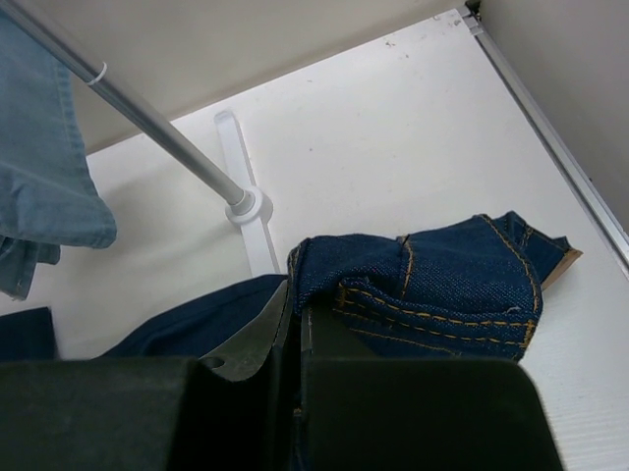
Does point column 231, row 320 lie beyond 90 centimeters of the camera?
nope
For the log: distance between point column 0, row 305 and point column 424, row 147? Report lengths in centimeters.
67.2 centimeters
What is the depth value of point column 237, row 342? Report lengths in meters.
0.087 meters
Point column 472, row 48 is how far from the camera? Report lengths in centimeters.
53.4 centimeters
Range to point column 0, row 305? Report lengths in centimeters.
59.7 centimeters
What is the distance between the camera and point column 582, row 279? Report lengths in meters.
0.369 meters
